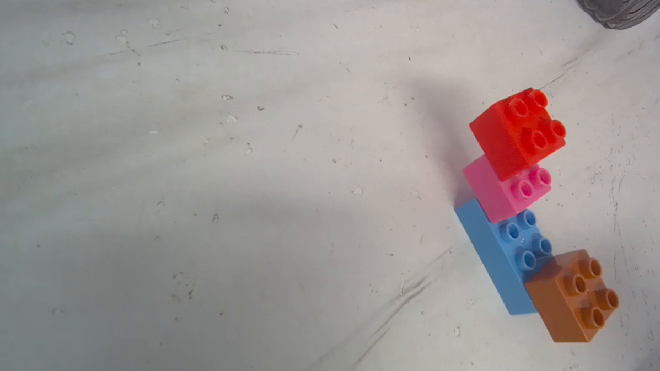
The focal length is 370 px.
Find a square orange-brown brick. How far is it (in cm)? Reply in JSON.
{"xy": [572, 299], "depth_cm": 17.7}
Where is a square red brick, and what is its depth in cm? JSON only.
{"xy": [514, 132], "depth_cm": 17.1}
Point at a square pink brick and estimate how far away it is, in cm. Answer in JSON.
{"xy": [502, 192], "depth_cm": 18.2}
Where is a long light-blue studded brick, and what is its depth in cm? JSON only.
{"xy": [496, 252], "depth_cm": 19.9}
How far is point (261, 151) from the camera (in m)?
0.175
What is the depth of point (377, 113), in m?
0.212
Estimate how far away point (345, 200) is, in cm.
18.6
